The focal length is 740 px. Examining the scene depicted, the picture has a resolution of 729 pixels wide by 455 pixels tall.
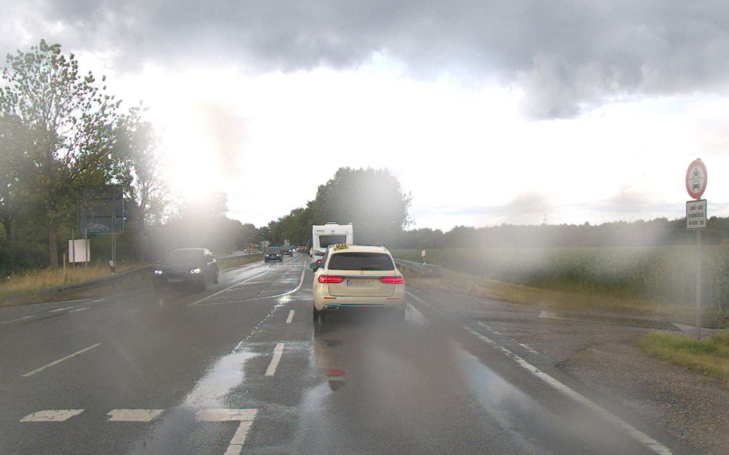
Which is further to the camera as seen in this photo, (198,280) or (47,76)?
(47,76)

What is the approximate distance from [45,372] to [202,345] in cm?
263

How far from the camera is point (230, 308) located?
17.9 meters

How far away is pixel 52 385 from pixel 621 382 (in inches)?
250

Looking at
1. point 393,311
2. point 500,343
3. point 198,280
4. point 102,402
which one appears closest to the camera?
point 102,402

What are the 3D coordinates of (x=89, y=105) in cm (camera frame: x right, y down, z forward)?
(-1433, -606, 3818)

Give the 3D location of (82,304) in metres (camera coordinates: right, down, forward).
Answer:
(-7.94, 2.08, 20.54)

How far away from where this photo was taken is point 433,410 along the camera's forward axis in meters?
6.87

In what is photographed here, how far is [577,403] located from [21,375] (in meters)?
6.29

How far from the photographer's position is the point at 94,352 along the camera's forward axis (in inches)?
410

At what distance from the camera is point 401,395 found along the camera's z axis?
7319mm

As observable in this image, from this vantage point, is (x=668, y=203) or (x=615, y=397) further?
(x=668, y=203)

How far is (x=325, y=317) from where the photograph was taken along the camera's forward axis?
13.7 m

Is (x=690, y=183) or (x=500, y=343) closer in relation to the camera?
(x=500, y=343)

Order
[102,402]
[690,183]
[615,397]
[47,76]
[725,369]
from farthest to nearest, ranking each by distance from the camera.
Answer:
1. [47,76]
2. [690,183]
3. [725,369]
4. [615,397]
5. [102,402]

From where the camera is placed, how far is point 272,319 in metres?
14.7

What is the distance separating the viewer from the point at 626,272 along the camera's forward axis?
2648 cm

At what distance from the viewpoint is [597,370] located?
9.27m

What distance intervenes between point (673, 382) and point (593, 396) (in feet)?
6.08

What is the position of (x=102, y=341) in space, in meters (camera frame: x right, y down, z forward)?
(-4.24, 1.76, 11.81)

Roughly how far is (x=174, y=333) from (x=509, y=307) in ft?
31.5

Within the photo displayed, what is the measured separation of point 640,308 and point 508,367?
1331 cm

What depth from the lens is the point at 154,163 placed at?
56189mm
